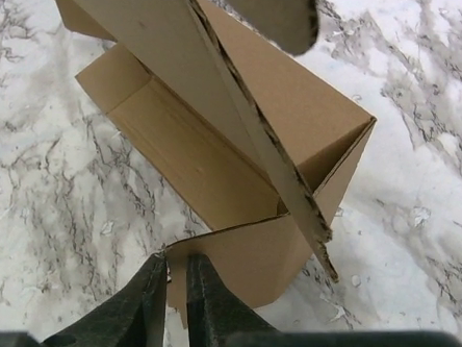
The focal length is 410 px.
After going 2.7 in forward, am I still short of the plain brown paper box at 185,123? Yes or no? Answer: yes
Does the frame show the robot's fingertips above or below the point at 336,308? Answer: above
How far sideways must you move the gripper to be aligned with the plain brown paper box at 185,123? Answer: 0.1 in right
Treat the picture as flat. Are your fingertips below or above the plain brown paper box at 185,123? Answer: below
